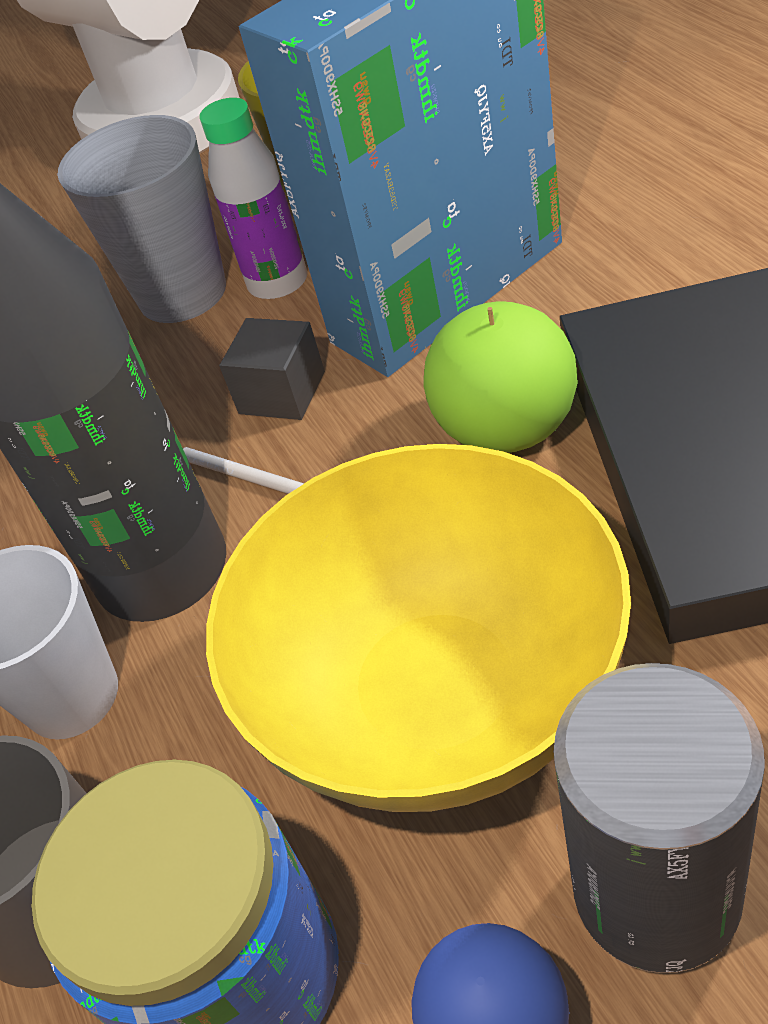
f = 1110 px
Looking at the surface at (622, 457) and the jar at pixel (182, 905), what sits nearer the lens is the jar at pixel (182, 905).
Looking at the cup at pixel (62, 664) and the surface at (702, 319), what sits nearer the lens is the cup at pixel (62, 664).
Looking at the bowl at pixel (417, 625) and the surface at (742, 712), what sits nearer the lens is the surface at (742, 712).
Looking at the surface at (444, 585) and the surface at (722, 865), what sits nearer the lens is the surface at (722, 865).
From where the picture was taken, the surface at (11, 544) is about 0.642 m away.
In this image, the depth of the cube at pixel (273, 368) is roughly 0.635 m.
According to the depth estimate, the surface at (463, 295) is 0.685 m from the camera.
